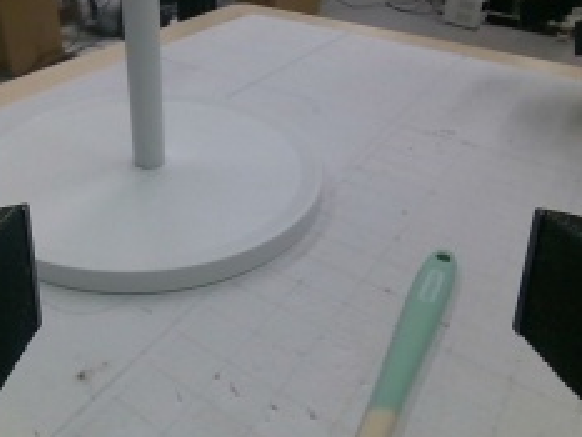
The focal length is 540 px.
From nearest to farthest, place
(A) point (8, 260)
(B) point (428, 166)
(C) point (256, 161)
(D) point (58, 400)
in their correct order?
(A) point (8, 260)
(D) point (58, 400)
(C) point (256, 161)
(B) point (428, 166)

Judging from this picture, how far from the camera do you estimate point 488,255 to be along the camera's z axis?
0.292 metres

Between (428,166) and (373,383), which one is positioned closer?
(373,383)

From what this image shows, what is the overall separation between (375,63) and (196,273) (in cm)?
35.7

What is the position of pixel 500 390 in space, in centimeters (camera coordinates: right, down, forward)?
(8.0, 6.6, 22.1)

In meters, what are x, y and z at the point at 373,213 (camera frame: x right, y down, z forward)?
(0.046, -0.003, 0.316)

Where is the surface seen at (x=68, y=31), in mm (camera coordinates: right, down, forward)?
(-1023, -864, 2365)

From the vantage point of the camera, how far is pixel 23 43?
2041mm

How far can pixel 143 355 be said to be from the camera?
21.5cm

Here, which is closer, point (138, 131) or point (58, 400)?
point (58, 400)

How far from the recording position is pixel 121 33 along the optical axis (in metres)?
2.368

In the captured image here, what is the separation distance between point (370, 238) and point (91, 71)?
350mm

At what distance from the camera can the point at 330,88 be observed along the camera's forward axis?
469 mm

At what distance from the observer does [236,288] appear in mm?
253

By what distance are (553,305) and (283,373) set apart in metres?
0.138

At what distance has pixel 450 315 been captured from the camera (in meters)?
0.253

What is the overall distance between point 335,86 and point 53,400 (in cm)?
36.1

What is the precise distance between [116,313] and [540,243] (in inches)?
7.19

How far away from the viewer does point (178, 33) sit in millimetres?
631

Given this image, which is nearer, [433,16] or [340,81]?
[340,81]

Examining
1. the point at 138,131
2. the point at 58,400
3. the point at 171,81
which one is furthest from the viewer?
the point at 171,81

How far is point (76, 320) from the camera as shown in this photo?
0.226 m

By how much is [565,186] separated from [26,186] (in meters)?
0.325
